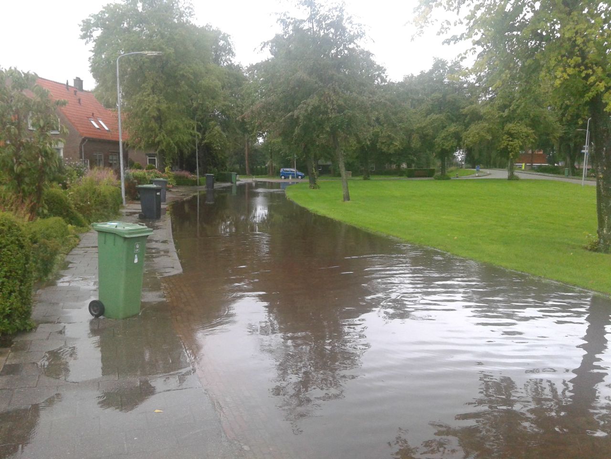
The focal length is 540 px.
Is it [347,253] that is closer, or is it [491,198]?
[347,253]

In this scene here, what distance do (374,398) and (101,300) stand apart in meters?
3.93

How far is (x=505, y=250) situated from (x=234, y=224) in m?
9.48

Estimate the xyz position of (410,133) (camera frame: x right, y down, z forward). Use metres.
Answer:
(11.62, -10.67, 60.25)

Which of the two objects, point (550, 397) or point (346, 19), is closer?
point (550, 397)

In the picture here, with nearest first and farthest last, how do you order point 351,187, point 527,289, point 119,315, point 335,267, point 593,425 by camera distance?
point 593,425, point 119,315, point 527,289, point 335,267, point 351,187

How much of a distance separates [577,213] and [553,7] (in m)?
14.3

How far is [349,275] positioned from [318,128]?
17.4 metres

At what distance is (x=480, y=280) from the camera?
954 centimetres

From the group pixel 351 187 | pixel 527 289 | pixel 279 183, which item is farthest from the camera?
pixel 279 183

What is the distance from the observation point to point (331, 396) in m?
4.67

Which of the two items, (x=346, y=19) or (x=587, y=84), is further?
(x=346, y=19)

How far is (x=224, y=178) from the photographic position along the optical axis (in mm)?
63906

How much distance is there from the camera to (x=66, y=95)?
46.0 meters

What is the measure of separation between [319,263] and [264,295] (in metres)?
3.00

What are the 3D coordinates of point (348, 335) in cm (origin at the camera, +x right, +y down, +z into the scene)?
(51, 125, 640)

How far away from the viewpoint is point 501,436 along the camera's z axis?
401cm

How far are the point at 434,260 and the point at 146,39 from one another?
33.3 metres

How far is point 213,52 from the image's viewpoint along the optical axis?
5653cm

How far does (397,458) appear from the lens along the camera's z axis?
3.70 m

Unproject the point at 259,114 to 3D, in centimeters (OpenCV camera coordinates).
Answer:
(-229, -574, 2725)

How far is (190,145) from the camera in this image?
163ft

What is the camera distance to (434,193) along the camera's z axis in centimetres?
3734
